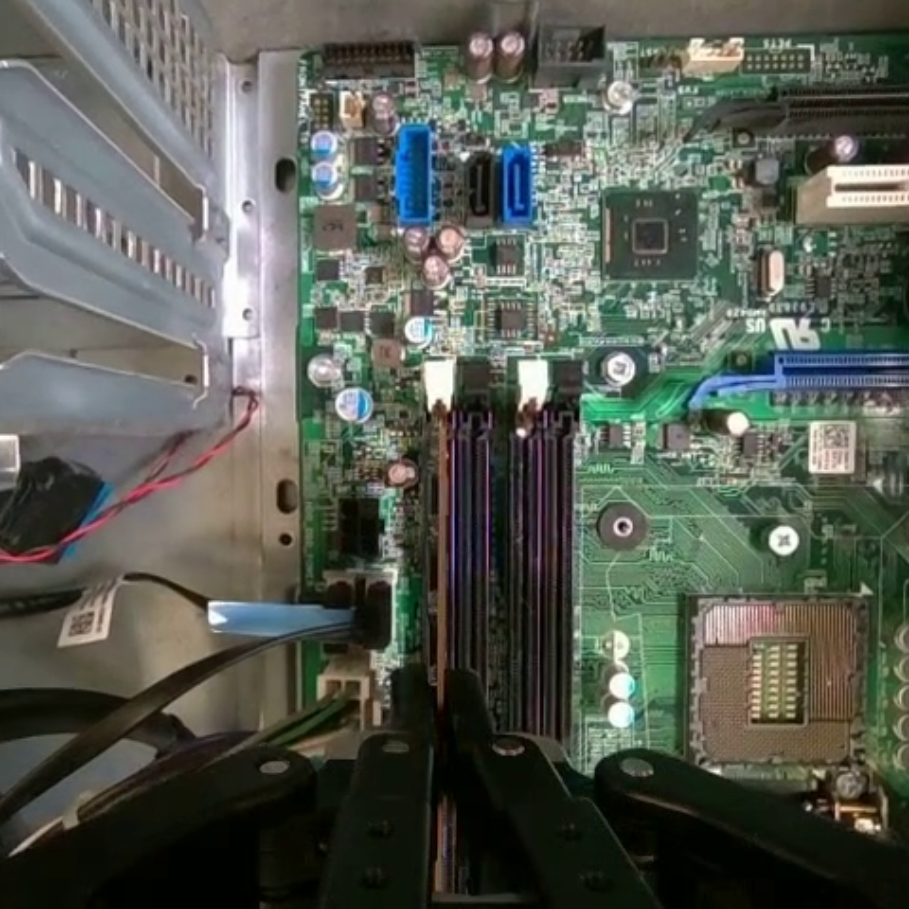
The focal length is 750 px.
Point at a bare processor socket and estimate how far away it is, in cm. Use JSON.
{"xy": [773, 680], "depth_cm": 18.5}
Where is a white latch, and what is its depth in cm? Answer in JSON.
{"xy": [440, 385], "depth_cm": 16.9}
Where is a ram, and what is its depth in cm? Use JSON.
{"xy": [436, 569], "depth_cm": 18.0}
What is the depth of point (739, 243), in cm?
18.2
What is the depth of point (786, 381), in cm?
17.2
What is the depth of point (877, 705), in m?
0.18
